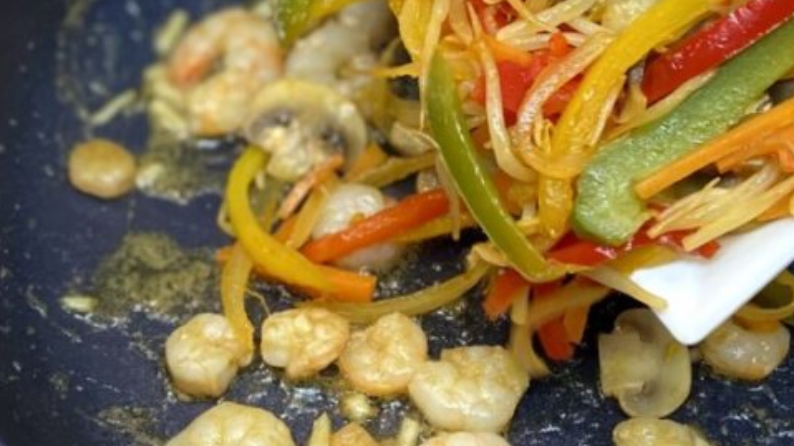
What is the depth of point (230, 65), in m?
0.38
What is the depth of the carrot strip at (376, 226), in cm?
33.1
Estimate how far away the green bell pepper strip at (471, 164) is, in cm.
29.2
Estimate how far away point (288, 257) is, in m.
0.33
